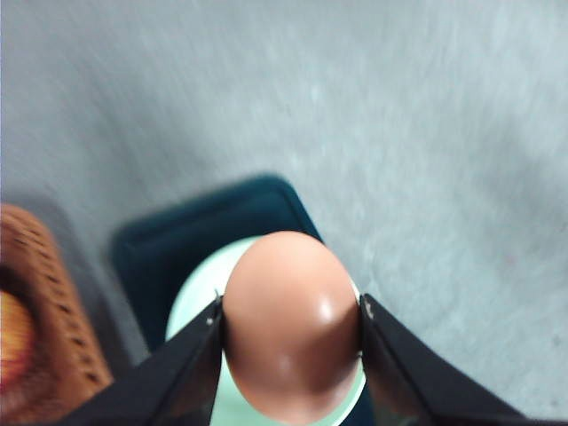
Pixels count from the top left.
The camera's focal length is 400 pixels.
At which pixel can you see a bowl, and how far away, in inches? -> [197, 302], 10.9 inches
Distance of the egg located at [291, 326] from the lens? Answer in a sentence. -> The distance from the camera to the egg located at [291, 326] is 4.3 inches.
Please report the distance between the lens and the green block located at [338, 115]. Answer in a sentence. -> I can't answer that: there isn't a green block in the photo.
Work out how far the surface at [122, 336] is from the camera's viewpoint. Answer in a sentence. -> Judging by eye, the surface at [122, 336] is 11.8 inches from the camera.
What's the depth to the surface at [122, 131]? Answer in a sentence. -> The surface at [122, 131] appears at a camera distance of 14.1 inches.
